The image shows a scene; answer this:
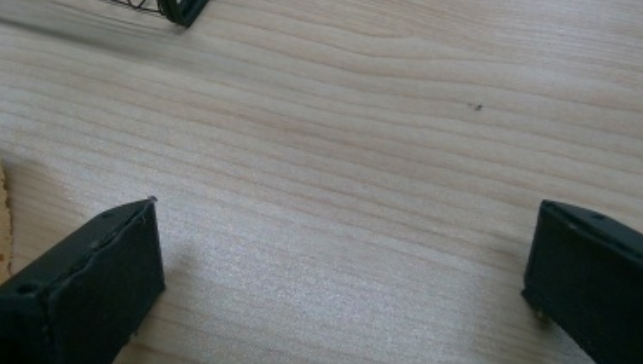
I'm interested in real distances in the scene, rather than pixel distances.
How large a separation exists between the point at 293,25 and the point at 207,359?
114 mm

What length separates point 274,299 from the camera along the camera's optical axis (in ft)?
0.306

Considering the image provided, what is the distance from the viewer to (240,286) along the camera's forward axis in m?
0.095

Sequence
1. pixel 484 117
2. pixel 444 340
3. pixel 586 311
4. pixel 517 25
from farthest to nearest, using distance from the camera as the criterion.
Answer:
pixel 517 25, pixel 484 117, pixel 444 340, pixel 586 311

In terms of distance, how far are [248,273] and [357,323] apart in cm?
3.0

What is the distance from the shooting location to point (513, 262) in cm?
9.9

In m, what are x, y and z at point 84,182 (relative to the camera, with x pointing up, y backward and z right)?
(0.000, -0.107, -0.069)

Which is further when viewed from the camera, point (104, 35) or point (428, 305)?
point (104, 35)

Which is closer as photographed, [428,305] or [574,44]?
[428,305]

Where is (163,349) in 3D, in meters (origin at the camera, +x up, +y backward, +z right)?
(-0.040, -0.087, -0.038)

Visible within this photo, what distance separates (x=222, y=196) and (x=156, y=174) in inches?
0.84

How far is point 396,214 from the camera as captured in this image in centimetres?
10.5

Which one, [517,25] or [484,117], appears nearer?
[484,117]

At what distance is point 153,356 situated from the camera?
0.086 meters

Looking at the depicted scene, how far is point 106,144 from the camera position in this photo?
4.46 inches

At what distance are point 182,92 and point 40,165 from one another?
0.047m

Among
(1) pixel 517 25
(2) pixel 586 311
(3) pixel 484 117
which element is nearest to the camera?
(2) pixel 586 311

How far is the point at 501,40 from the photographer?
0.137 m

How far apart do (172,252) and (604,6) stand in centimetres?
17.7

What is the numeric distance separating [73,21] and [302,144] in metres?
0.102

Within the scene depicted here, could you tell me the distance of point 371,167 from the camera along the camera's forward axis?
0.366 ft

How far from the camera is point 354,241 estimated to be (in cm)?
10.1

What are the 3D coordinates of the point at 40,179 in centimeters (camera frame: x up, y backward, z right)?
(0.1, -10.7, -8.2)
